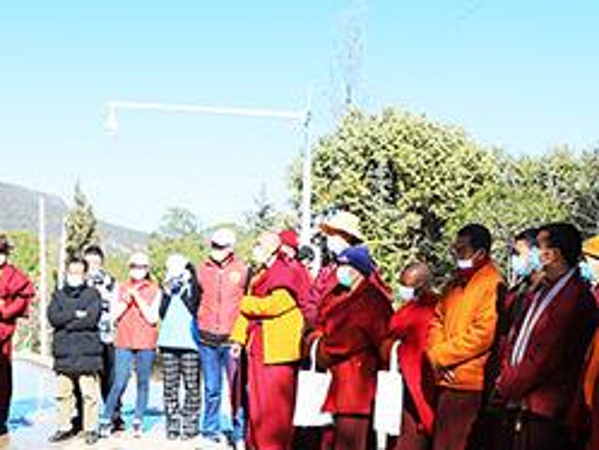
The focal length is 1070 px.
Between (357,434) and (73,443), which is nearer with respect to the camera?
(357,434)

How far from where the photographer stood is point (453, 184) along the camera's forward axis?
31386 mm

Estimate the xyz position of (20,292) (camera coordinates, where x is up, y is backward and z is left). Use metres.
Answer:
(-0.63, -9.80, 2.60)

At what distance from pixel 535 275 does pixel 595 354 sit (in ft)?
5.99

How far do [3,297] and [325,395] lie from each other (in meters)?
3.66

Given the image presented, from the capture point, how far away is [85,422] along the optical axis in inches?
416

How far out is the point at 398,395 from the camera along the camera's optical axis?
7028mm

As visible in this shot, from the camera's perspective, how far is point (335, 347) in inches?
289

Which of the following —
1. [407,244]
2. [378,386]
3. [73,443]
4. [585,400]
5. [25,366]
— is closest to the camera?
[585,400]

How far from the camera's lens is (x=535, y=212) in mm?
27782

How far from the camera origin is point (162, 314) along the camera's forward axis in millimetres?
10029

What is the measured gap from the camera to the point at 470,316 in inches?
256

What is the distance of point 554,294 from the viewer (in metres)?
5.75

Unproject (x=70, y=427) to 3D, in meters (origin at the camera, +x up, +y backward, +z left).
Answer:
(-1.95, -10.09, 2.21)

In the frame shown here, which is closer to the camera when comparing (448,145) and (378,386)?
(378,386)

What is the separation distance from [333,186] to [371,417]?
24.1 m

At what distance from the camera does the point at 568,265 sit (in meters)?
5.82

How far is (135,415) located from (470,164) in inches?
892

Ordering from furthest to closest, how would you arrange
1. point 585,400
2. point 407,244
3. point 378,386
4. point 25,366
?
point 407,244 → point 25,366 → point 378,386 → point 585,400

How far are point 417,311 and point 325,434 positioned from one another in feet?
4.17

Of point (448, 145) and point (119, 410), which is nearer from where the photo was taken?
point (119, 410)

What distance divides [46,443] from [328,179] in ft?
74.4

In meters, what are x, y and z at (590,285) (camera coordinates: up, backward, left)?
(-0.35, -6.11, -1.64)
